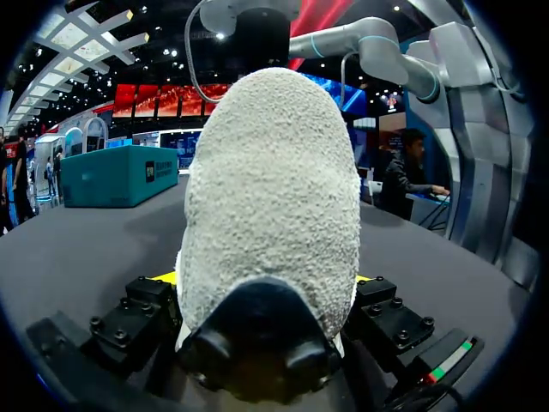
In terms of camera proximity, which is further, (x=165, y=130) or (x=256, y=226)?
(x=165, y=130)

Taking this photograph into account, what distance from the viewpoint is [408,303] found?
0.10 meters

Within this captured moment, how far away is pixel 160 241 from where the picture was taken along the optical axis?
0.20 meters

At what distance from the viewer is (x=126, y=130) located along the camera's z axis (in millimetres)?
4136

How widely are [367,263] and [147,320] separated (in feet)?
0.65

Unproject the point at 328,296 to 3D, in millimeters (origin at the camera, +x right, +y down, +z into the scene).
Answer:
(18, 28, 48)

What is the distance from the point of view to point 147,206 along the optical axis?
13.47 inches

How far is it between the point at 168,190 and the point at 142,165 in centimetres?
18.4

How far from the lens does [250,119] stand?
2.06 inches

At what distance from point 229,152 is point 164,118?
6146 millimetres

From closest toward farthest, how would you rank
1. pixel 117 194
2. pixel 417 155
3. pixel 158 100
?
pixel 117 194 → pixel 417 155 → pixel 158 100

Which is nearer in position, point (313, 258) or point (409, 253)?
point (313, 258)

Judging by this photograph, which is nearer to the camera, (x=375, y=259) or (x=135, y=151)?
(x=375, y=259)

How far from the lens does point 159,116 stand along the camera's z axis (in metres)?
4.44

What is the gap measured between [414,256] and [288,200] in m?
0.23

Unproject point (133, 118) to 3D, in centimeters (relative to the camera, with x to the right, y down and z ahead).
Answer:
(-434.4, -278.3, 412.1)

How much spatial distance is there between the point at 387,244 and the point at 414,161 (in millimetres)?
1451

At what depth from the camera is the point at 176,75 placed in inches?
153.24

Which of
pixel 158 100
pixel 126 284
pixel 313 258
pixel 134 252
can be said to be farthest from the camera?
pixel 158 100

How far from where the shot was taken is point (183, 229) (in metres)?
0.24

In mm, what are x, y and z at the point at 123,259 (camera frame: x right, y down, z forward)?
(-157, 58, 144)

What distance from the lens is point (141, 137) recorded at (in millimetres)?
4449

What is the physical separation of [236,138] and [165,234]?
8.77 inches
